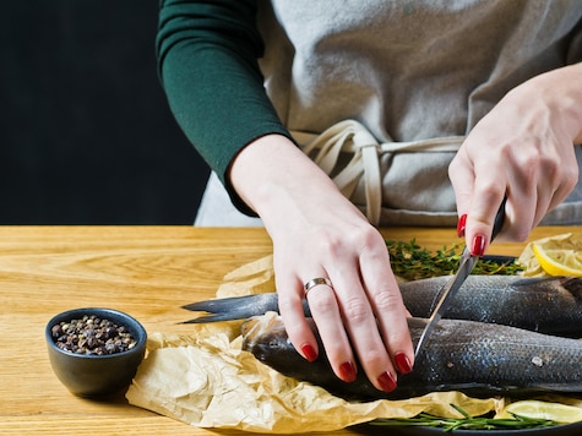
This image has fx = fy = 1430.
Query: Are the camera and the rosemary sprig at (467, 421) separated by more than 200cm? Answer yes or no.
Result: no
Query: What's the range from the camera to the knife? Round it. Tell me briefly.
Result: Roughly 104cm.
Query: Find the depth of the black oval tray. Round it. Answer in a sentence.
Result: The camera is 95cm from the black oval tray.
Query: For this image, determine the depth of the small black bowl. Round it. Tell me briefly.
Result: About 99cm.
Query: Let me know the depth of the lemon slice at (549, 410). Round it. Tell me briefly.
Result: Roughly 98cm from the viewpoint.
Query: Need depth of the spot at pixel (422, 112) from the camera. Round it. Tell me briefly.
Result: Around 132cm.
